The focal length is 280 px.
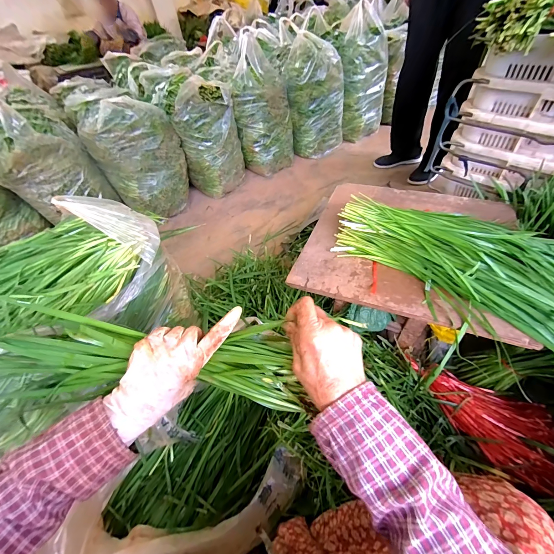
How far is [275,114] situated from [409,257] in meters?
1.216

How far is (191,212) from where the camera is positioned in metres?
1.453

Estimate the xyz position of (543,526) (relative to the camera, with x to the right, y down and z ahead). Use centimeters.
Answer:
(26.0, 24.3, 27.1)

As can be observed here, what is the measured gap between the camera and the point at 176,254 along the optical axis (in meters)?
1.176

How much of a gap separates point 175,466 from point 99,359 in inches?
18.63

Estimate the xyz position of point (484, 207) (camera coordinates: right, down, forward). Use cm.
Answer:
(50.7, -16.9, 67.8)

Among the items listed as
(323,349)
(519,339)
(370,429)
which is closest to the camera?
(370,429)

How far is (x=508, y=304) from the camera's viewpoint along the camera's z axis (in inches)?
18.21

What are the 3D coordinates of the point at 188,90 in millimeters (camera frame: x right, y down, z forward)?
(-359, -757, 1126)

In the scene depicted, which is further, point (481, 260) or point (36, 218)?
point (36, 218)

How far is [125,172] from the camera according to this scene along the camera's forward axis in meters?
1.210

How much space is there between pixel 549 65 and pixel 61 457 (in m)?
1.055

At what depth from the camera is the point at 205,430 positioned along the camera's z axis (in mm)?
689

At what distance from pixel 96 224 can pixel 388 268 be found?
57.3 cm

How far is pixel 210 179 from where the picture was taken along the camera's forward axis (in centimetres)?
141.2

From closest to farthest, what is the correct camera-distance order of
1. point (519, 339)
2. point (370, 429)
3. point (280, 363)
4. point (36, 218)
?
point (370, 429) → point (280, 363) → point (519, 339) → point (36, 218)

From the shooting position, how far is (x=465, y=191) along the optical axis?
872 millimetres

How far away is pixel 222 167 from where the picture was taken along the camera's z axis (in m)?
1.374

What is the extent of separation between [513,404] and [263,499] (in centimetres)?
61.0

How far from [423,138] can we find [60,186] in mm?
1696

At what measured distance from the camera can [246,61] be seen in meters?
1.253

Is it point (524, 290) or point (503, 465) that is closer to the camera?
point (524, 290)
